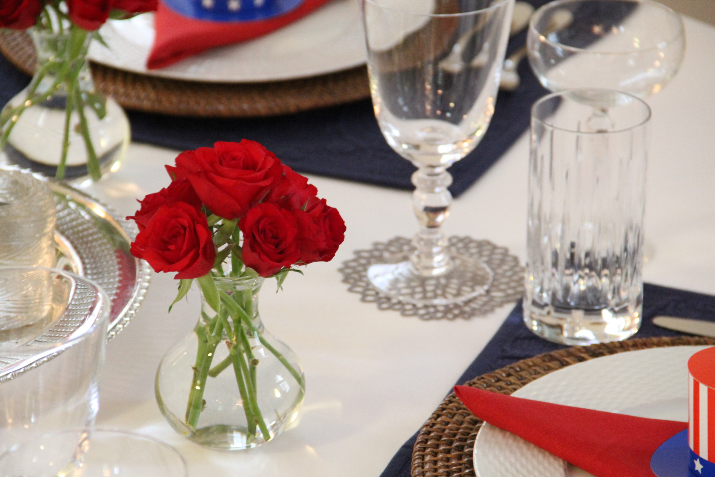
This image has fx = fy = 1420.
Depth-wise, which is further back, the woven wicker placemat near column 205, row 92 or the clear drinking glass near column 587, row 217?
The woven wicker placemat

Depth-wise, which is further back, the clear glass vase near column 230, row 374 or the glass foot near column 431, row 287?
The glass foot

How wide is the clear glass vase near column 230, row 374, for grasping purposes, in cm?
7.2 centimeters

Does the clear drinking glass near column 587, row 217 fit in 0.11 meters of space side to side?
Yes

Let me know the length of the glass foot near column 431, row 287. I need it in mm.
74 millimeters

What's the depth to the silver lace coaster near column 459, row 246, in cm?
91.0 centimeters

